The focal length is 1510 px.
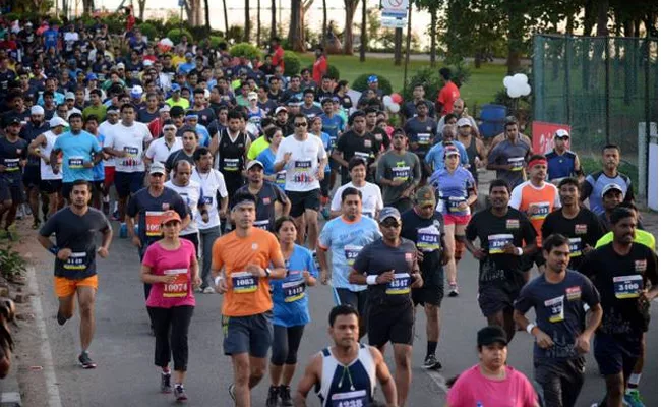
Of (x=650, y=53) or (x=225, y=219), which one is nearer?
(x=225, y=219)

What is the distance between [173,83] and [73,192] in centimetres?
2086

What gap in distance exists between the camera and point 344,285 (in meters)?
13.2

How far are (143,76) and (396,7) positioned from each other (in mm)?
8724

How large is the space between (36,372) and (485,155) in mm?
8310

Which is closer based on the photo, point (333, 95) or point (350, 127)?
point (350, 127)

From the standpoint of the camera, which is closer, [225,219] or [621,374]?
[621,374]

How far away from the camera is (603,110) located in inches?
1039

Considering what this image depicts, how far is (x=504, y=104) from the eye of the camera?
118ft

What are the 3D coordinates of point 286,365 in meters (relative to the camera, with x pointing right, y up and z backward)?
(-0.37, -1.35, -12.55)

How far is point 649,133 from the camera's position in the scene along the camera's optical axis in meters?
24.7

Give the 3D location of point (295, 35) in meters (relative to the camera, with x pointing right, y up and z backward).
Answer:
(-1.70, 8.17, -73.31)

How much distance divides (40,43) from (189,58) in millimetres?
14878

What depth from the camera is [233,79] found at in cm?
3928

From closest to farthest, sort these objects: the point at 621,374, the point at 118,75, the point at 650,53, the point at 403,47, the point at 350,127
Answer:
the point at 621,374 < the point at 350,127 < the point at 650,53 < the point at 118,75 < the point at 403,47

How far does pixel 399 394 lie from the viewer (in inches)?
474

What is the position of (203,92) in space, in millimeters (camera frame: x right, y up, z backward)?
(-2098, 1845, -25016)

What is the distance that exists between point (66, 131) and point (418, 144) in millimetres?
5190

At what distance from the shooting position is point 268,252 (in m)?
12.1

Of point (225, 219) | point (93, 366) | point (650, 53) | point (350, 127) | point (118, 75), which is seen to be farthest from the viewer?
point (118, 75)

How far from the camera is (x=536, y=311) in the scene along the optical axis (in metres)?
11.1

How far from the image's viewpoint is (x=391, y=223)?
39.9 ft

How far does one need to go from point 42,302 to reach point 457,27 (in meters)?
23.2
